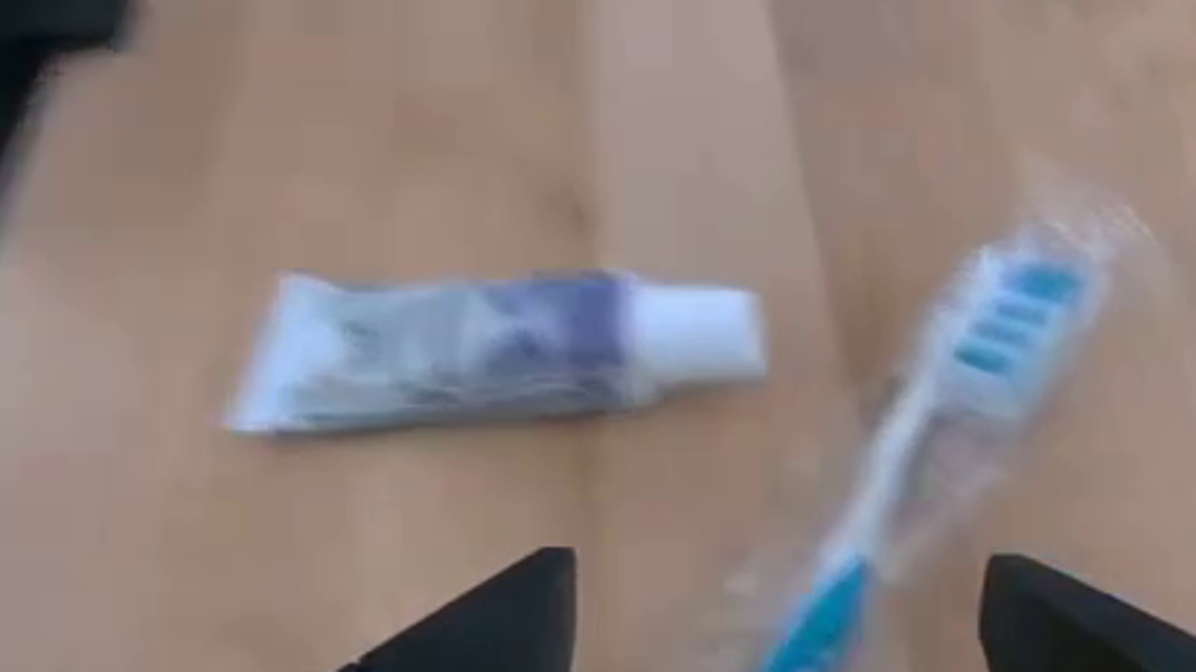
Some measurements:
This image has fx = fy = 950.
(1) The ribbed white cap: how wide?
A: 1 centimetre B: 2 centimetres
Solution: B
